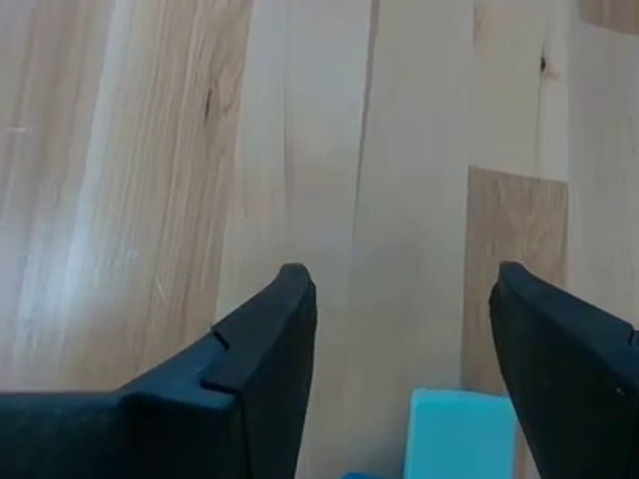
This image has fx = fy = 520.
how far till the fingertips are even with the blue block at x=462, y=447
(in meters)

Something like 0.031 meters.

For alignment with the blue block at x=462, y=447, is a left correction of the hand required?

no

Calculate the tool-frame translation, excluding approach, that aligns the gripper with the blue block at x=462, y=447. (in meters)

Go 0.024 meters to the right and 0.073 meters down.

